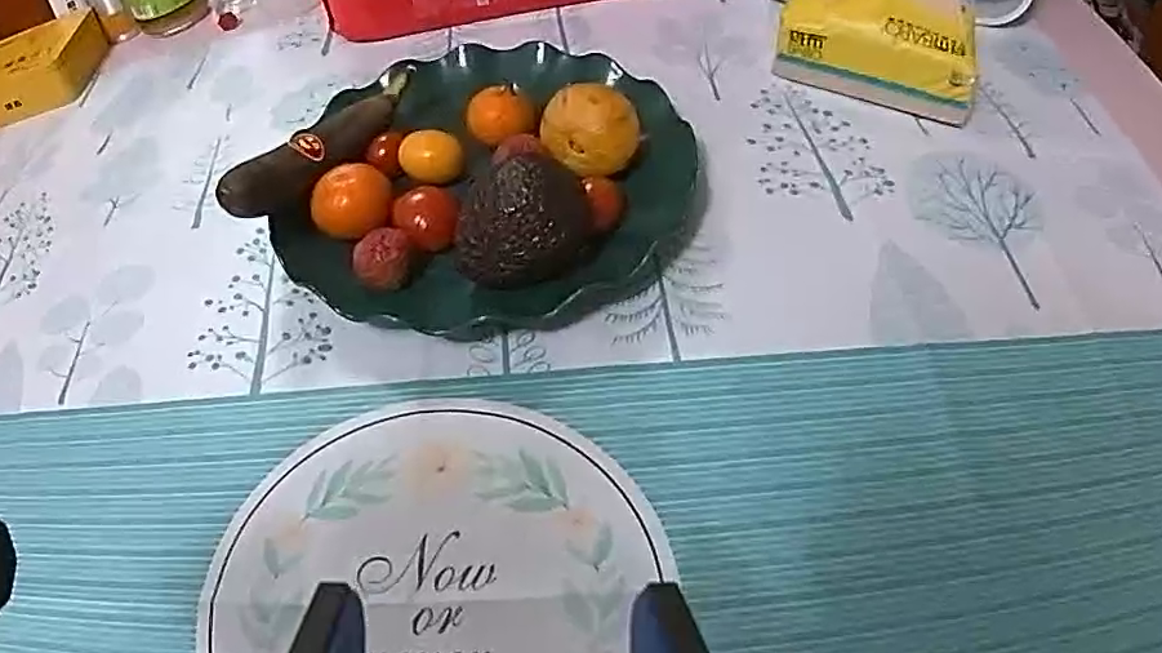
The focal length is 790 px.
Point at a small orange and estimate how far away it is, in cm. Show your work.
Pixel: (352, 199)
Endpoints: (310, 201), (391, 201)
Apparent size = 391 − 310 = 81 px
Actual size ≈ 4.4 cm
Distance from the camera = focal length × actual size / apparent size = 790 × 4.4 / 81 = 42.9 cm
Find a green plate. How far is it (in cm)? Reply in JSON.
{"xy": [439, 305], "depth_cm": 38.8}
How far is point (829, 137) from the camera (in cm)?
43.9
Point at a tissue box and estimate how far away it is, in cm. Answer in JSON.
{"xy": [23, 78], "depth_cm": 56.9}
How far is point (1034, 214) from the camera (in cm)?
38.6
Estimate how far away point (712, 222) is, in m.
0.409
